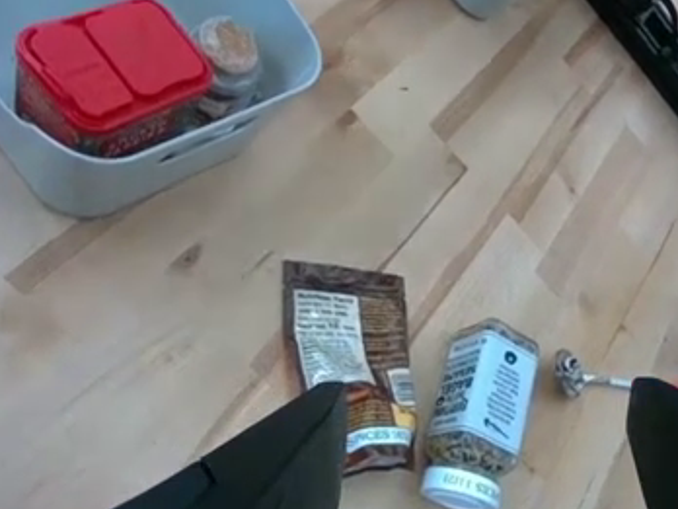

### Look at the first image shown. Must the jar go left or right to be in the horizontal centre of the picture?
left

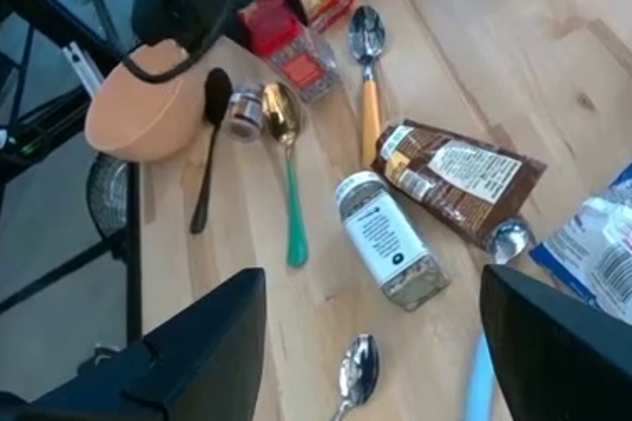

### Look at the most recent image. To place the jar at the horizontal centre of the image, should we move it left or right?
left

